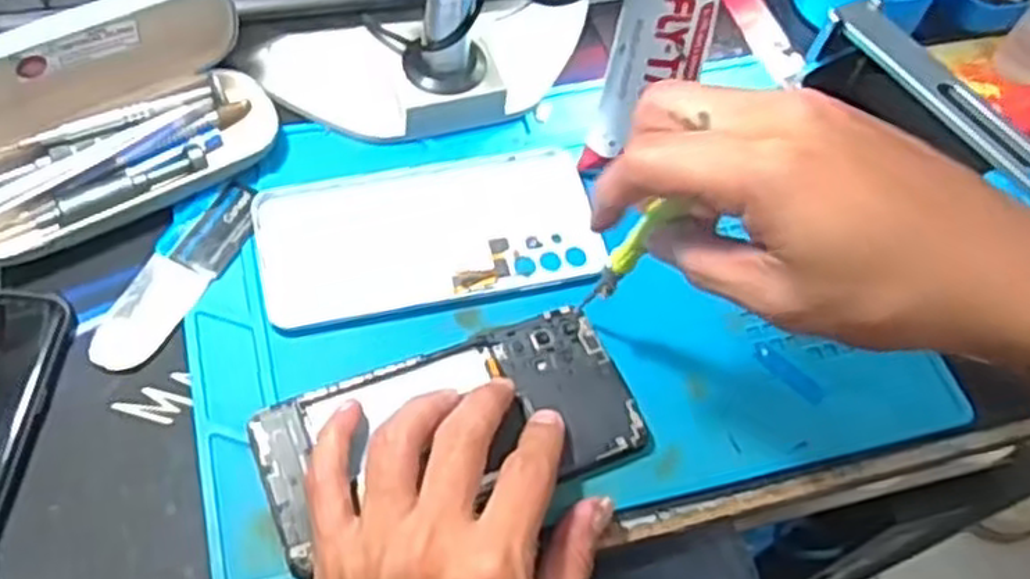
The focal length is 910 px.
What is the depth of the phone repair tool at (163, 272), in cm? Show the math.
Edges: (248, 188), (100, 369)
Real size parallel to the image plane ≈ 11.0 cm
Size in the image = √((248 - 100)² + (369 - 188)²) = 234 px
Distance from the camera = focal length × real size / size in the image = 910 × 11.0 / 234 = 42.8 cm
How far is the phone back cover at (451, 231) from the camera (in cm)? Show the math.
Edges: (257, 265), (589, 206)
Real size parallel to the image plane ≈ 16.7 cm
Size in the image = √((589 - 257)² + (265 - 206)²) = 337 px
Distance from the camera = focal length × real size / size in the image = 910 × 16.7 / 337 = 45.1 cm
